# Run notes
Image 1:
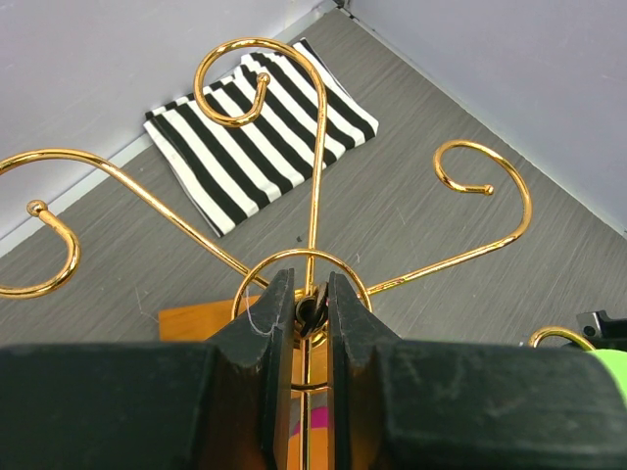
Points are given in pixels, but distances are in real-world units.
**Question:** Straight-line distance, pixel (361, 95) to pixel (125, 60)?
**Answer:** Around 33.7 centimeters

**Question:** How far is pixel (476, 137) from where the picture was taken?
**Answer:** Around 61.7 centimeters

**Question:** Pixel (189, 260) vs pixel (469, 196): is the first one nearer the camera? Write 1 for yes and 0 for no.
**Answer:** 1

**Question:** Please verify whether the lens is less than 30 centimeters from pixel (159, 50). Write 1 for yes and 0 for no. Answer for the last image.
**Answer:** 0

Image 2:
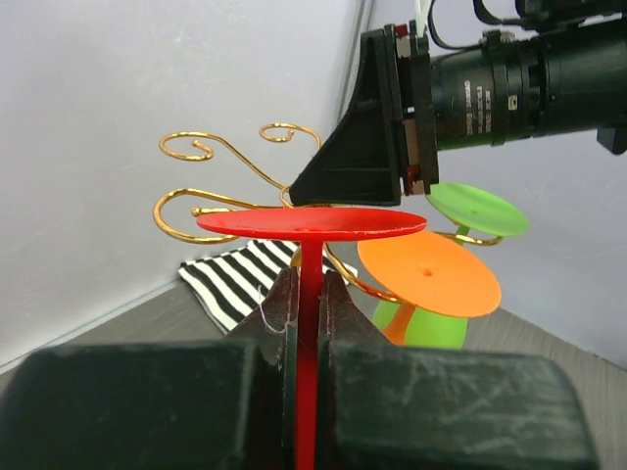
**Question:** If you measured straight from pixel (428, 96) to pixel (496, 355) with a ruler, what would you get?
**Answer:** Around 19.6 centimeters

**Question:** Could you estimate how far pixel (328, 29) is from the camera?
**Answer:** Around 73.1 centimeters

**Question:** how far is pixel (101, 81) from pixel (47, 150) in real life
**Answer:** Around 10.0 centimeters

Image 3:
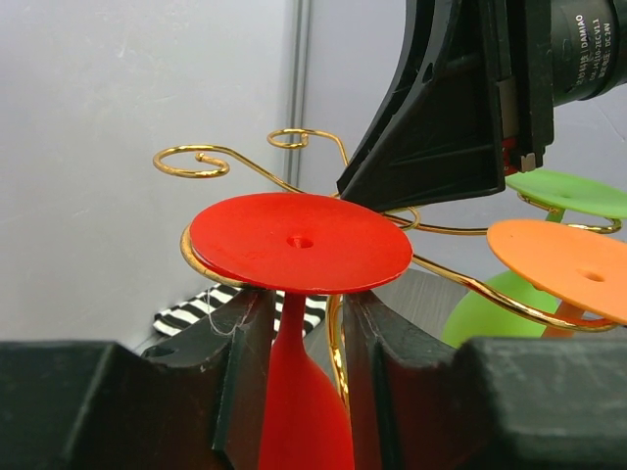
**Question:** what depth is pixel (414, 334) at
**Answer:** Around 8.6 centimeters

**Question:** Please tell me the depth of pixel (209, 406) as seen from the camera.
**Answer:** Around 6.6 centimeters

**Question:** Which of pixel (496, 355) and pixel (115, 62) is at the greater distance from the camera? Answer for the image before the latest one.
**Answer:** Pixel (115, 62)

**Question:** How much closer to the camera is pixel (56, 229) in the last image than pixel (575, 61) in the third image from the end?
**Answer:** 13.4 centimeters

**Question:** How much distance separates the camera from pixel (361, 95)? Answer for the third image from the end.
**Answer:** Around 60.2 centimeters

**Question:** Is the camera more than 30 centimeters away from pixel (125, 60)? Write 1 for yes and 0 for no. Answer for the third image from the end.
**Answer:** 1

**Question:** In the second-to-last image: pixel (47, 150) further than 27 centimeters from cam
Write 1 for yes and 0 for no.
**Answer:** 1

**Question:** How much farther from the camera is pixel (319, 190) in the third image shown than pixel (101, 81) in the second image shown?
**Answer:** 43.9 centimeters

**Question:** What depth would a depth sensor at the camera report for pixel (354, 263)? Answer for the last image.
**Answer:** Around 11.9 centimeters

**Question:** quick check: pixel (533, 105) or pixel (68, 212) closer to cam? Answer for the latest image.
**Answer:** Pixel (533, 105)

